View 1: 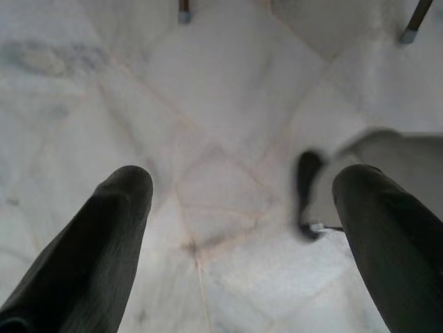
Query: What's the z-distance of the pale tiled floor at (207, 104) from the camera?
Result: 580 mm
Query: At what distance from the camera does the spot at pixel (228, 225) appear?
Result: 589 mm
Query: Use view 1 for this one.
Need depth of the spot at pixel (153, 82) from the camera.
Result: 586 mm
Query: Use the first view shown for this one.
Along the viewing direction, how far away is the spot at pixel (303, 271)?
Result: 581 mm
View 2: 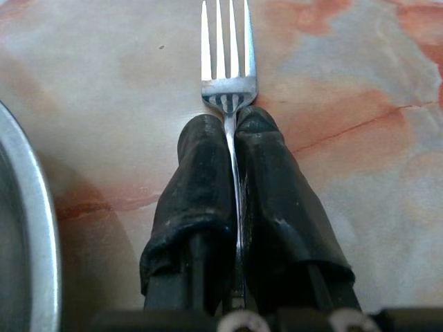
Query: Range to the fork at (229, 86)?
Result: 124 mm
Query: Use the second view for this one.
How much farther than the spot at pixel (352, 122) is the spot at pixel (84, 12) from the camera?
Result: 28 mm
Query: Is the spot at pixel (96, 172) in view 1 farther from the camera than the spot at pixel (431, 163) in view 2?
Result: yes
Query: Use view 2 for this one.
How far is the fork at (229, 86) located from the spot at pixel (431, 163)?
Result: 85 mm
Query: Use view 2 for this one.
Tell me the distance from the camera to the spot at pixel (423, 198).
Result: 98 mm
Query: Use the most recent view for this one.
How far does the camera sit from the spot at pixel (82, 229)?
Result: 91 mm
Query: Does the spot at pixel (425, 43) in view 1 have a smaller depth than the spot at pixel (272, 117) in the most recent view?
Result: no
